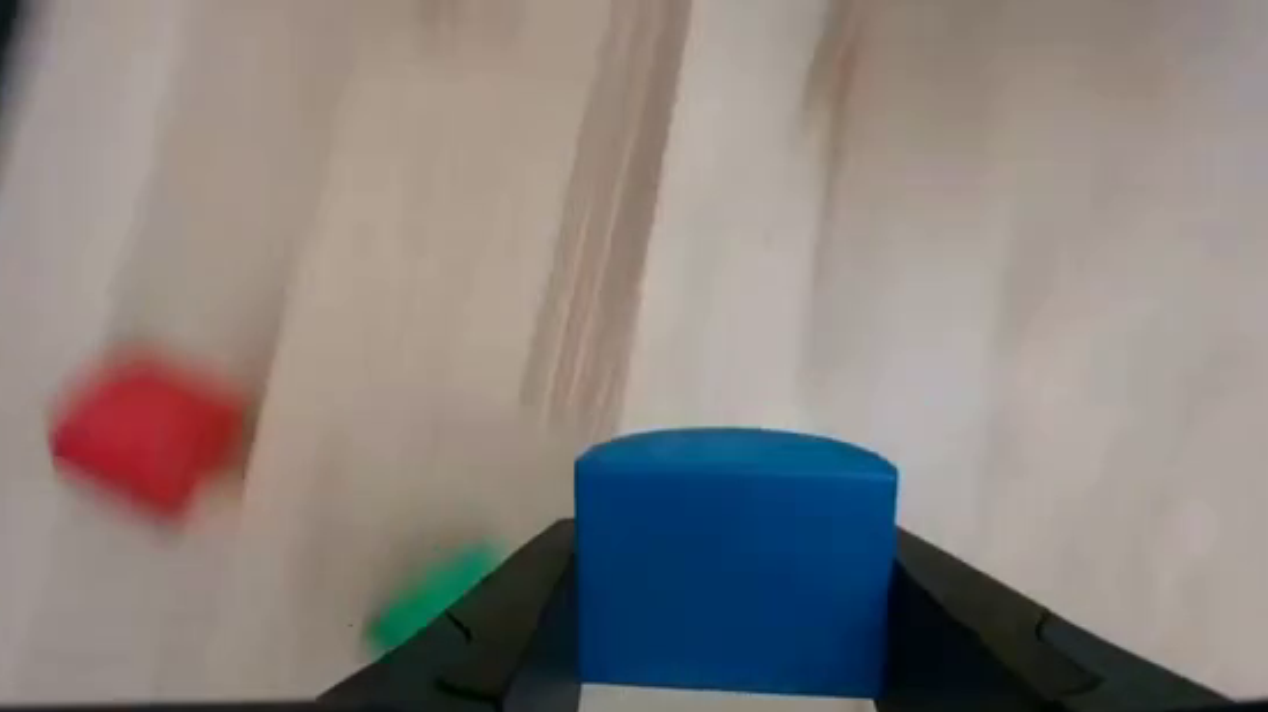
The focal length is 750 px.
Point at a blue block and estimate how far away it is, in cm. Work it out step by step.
Location: (731, 517)
Endpoints: (577, 553), (893, 567)
Size in pixels = sqrt((893 - 577)^2 + (567 - 553)^2) = 316 px
Physical size: about 3.7 cm
Distance = focal length * physical size / size in pixels = 750 * 3.7 / 316 = 8.8 cm
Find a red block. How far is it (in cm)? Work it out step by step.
Location: (148, 434)
Endpoints: (117, 492), (183, 368)
Size in pixels = sqrt((183 - 117)^2 + (492 - 368)^2) = 140 px
Physical size: about 3.3 cm
Distance = focal length * physical size / size in pixels = 750 * 3.3 / 140 = 17.7 cm
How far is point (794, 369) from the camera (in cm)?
18.8
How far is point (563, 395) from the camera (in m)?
0.187
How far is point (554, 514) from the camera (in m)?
0.184
